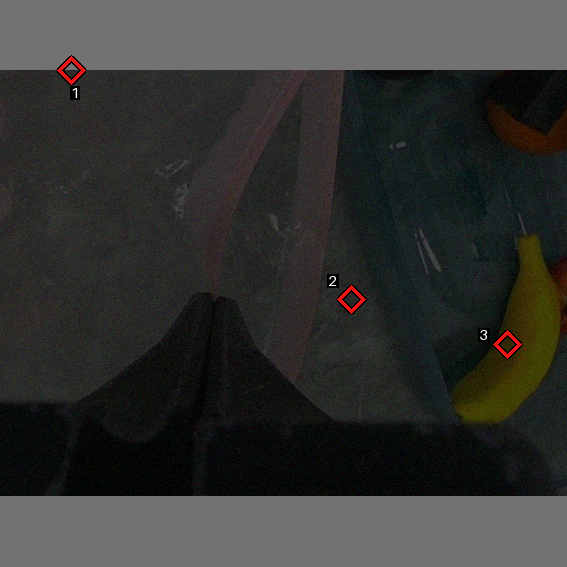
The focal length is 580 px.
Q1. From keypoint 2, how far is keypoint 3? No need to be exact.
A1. About 5 inches

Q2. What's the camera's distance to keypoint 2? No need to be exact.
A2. About 16 inches

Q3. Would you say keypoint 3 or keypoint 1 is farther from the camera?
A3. Keypoint 3

